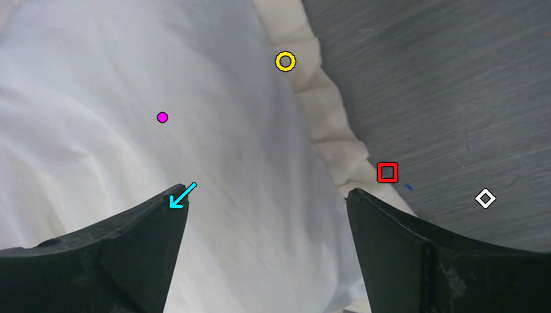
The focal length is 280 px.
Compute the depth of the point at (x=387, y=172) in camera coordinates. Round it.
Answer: About 25cm.
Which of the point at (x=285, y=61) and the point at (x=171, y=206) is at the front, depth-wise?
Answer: The point at (x=171, y=206), I think.
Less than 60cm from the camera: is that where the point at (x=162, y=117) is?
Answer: Yes
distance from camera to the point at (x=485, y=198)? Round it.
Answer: Close to 23cm.
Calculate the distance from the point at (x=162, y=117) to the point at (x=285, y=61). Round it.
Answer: Just about 12cm.
